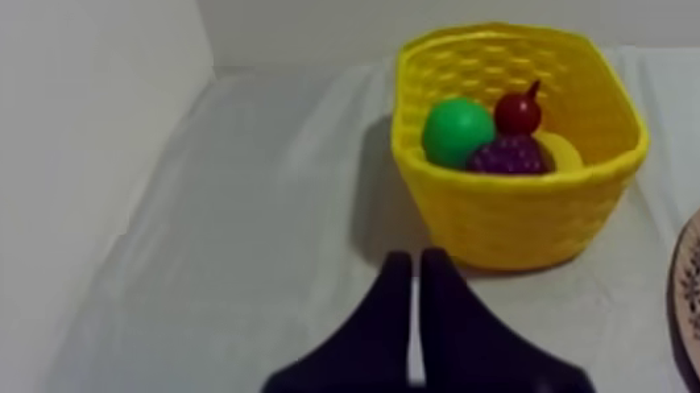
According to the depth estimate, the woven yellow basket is 335 mm from the camera.
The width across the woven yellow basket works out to 175 mm.
